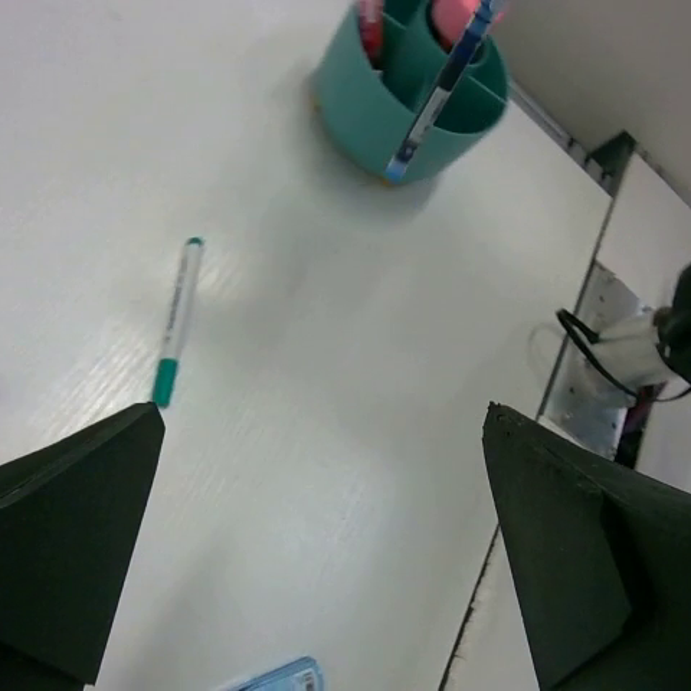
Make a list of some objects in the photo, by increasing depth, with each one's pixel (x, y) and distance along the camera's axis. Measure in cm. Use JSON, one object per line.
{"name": "blue marker", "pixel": [184, 288], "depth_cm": 39.1}
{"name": "teal pen holder", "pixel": [367, 114], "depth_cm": 42.9}

